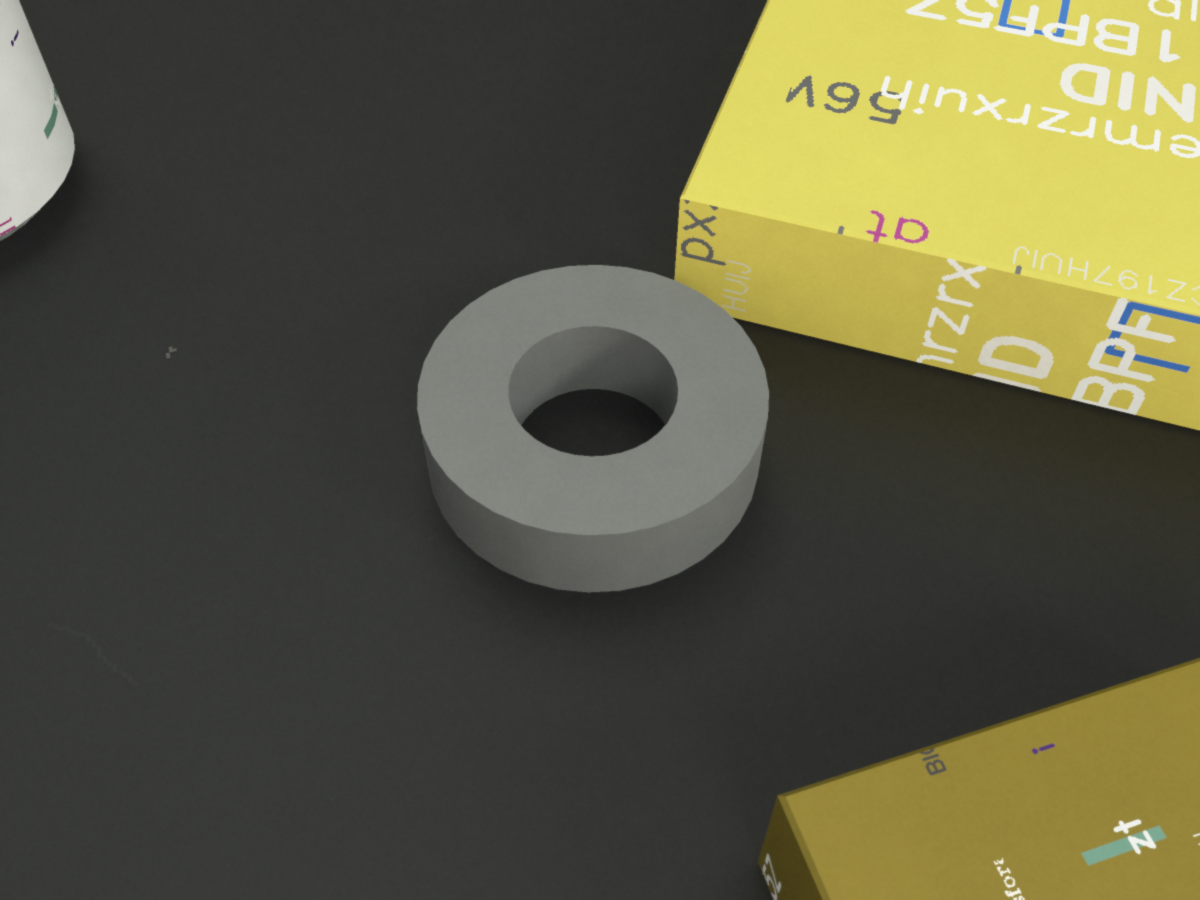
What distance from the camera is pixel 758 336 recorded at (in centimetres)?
27.0

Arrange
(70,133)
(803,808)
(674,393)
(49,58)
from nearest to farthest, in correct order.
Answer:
1. (803,808)
2. (674,393)
3. (70,133)
4. (49,58)

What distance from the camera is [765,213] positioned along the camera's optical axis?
9.77 inches

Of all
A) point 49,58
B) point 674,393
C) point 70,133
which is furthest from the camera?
point 49,58

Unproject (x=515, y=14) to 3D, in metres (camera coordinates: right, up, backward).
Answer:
(-0.023, 0.119, -0.342)

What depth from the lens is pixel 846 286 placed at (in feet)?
0.837

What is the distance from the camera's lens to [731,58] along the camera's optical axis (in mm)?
330

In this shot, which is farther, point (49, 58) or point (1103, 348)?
point (49, 58)

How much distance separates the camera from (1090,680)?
0.221 meters

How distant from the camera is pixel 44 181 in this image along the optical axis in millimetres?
284

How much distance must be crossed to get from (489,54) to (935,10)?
11.4 centimetres

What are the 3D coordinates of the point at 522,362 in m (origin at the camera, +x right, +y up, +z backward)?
(-0.015, 0.017, -0.243)

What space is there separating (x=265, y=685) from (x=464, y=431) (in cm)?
5.7

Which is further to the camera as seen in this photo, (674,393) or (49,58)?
(49,58)

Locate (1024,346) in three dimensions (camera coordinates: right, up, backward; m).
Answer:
(0.085, 0.021, -0.252)

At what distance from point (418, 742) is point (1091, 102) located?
0.192 meters

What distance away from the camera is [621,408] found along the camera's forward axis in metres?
0.258

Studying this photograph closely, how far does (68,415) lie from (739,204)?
14.3 cm

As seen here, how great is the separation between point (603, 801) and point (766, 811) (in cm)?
2.7

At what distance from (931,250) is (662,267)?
0.065 m

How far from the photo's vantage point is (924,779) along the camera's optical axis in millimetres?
179

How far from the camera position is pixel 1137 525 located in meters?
0.241
